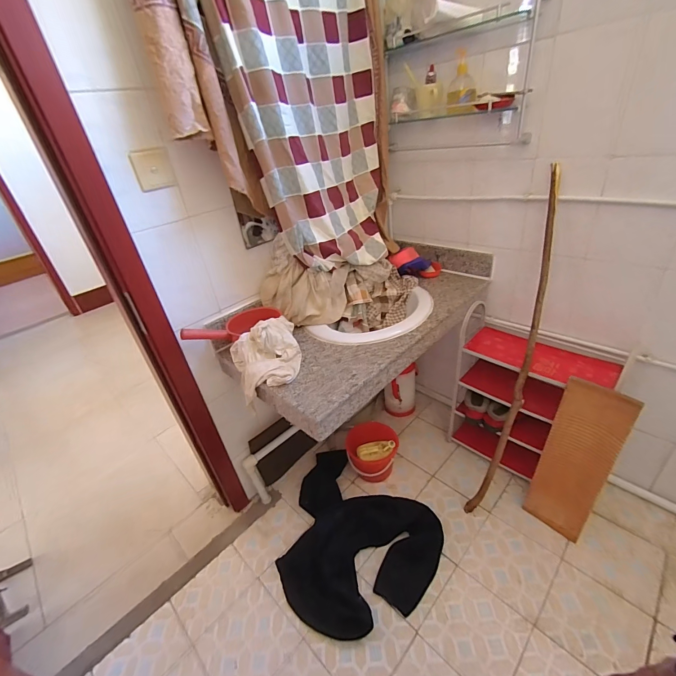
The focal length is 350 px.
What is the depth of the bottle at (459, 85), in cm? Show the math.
Edges: (462, 50), (461, 113)
Actual size ~ 19.2 cm
Size in the image = sqrt((462 - 461)**2 + (113 - 50)**2) = 63 px
Distance from the camera = focal length * actual size / size in the image = 350 * 19.2 / 63 = 106.7 cm
